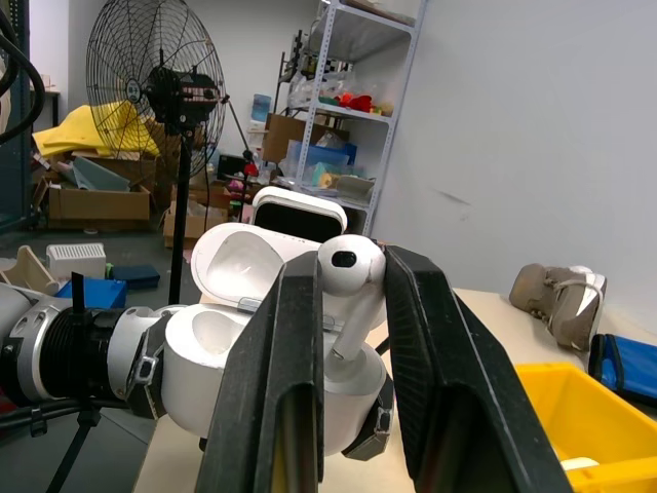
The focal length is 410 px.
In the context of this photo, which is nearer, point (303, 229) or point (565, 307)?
point (303, 229)

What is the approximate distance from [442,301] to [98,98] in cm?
135.7

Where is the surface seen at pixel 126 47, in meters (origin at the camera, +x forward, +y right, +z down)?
(1.095, -0.538, -0.547)

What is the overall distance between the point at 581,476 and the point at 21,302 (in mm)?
374

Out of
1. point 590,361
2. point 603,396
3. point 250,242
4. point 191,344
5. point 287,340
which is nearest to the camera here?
point 287,340

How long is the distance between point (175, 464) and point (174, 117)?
3.540ft

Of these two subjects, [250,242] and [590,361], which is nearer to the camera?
[250,242]

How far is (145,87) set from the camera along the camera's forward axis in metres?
1.121

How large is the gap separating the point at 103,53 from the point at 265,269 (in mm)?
1231

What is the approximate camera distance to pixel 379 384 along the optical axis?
4.89 inches

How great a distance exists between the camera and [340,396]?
0.117 metres

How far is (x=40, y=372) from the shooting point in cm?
24.2

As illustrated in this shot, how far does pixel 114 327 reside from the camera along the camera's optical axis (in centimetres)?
25.3

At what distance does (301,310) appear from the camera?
0.069 metres

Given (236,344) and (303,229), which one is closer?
(236,344)

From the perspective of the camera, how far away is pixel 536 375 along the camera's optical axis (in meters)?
0.374

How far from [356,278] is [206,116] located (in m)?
1.237

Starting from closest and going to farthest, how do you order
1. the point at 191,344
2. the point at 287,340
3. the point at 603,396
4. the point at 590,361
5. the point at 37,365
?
the point at 287,340 < the point at 191,344 < the point at 37,365 < the point at 603,396 < the point at 590,361

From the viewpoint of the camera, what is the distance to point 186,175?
1292 mm

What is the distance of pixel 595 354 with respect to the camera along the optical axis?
56.7cm

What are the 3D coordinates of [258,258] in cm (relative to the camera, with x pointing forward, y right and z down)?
(17.9, -2.9, 0.5)

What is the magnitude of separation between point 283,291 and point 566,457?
1.383 ft

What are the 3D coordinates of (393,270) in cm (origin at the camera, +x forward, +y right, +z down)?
(8.9, 1.5, 0.5)
